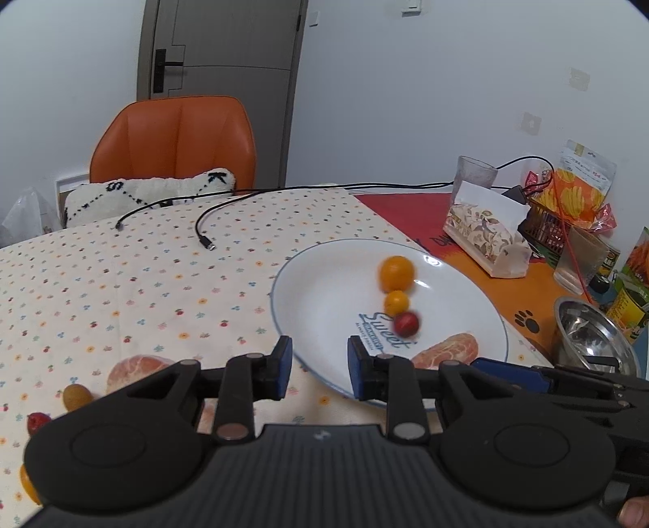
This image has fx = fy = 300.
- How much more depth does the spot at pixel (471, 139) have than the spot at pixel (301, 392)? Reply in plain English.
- Around 55.3 centimeters, I think.
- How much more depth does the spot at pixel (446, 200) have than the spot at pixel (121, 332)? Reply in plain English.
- Around 41.6 centimeters, I think.
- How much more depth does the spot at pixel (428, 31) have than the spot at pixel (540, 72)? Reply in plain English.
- Around 24.0 centimeters, I think.
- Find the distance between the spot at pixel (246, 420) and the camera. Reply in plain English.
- 6.5 centimeters from the camera.
